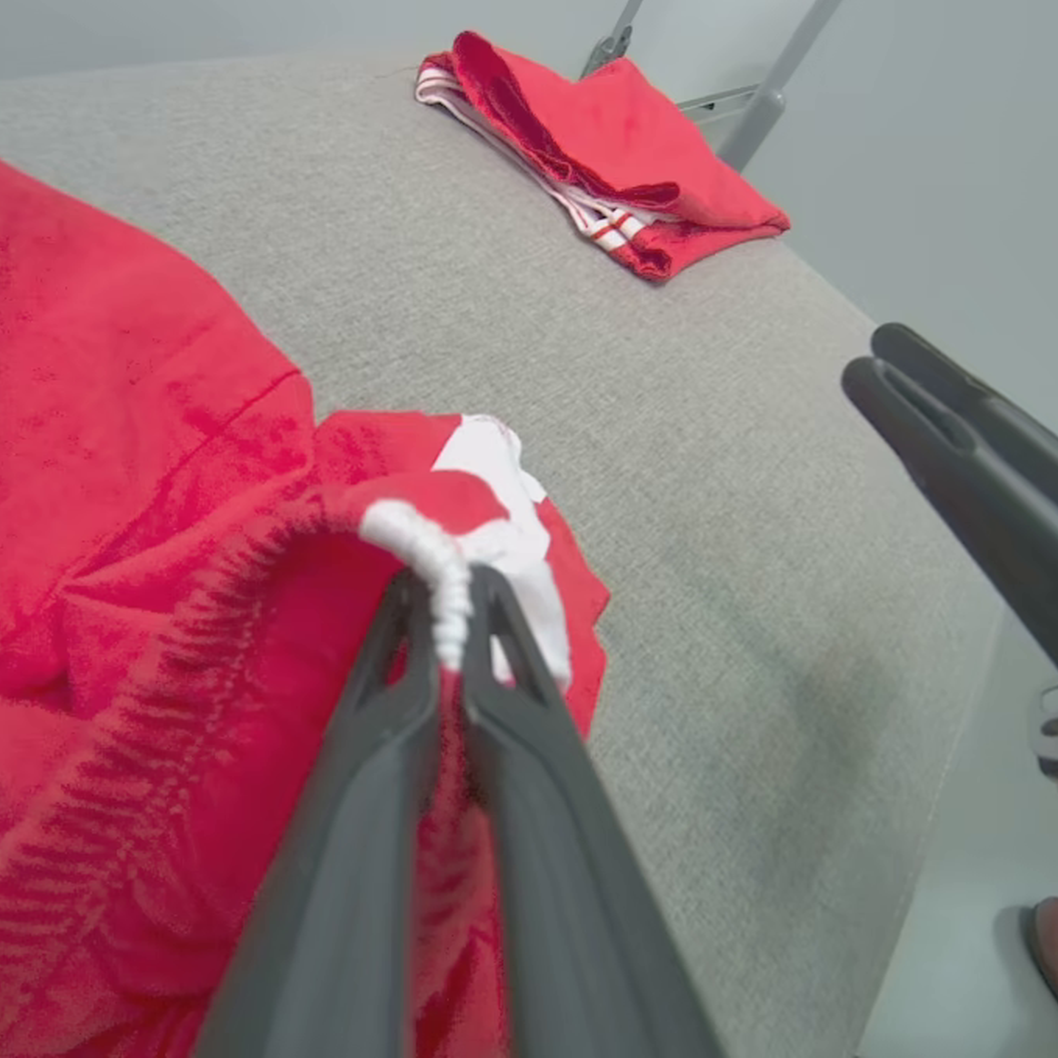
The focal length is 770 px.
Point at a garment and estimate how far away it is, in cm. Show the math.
Position in the image: (600, 141)
Opposite edges: (467, 33), (726, 247)
Span in pixels = √((726 − 467)² + (247 − 33)²) = 336 px
Actual span ≈ 18.6 cm
Distance = focal length × actual span ÷ span in pixels = 770 × 18.6 ÷ 336 = 42.6 cm
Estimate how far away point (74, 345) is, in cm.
16.7
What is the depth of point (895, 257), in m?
0.959
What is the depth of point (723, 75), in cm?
126.9
